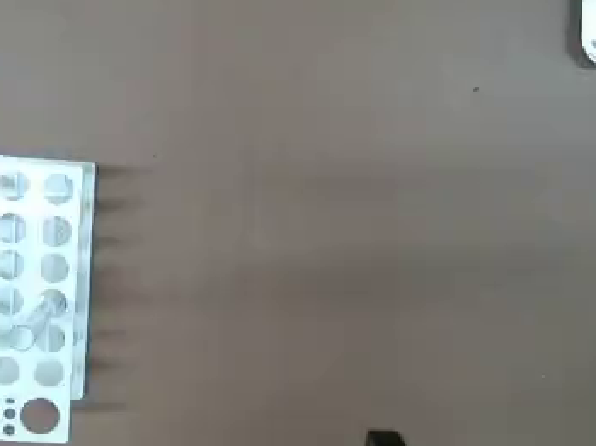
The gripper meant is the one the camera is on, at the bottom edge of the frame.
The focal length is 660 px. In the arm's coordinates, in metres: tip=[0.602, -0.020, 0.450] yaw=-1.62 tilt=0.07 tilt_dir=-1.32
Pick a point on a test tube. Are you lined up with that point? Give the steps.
Test tube: at (33, 324)
Where the gripper would land: (175, 229)
Error right in the image: about -0.110 m
Error up in the image: about -0.063 m
Image right, in the arm's axes = (cos(yaw), sin(yaw)) = (cos(-1.62), sin(-1.62)) = (-0.049, -0.999)
Image up, in the arm's axes = (-sin(yaw), cos(yaw)) = (0.999, -0.049)
Move = error right * image right + error up * image up = -0.110 * (-0.049, -0.999) + (-0.063) * (0.999, -0.049) = (-0.058, 0.113) m
New position = tip + move = (0.602, -0.020) + (-0.058, 0.113) = (0.544, 0.093) m
Length of the move = sqrt((-0.058)^2 + 0.113^2) = 0.127 m
Lined up (within 0.02 m)? 0.127 >= 0.02, so no
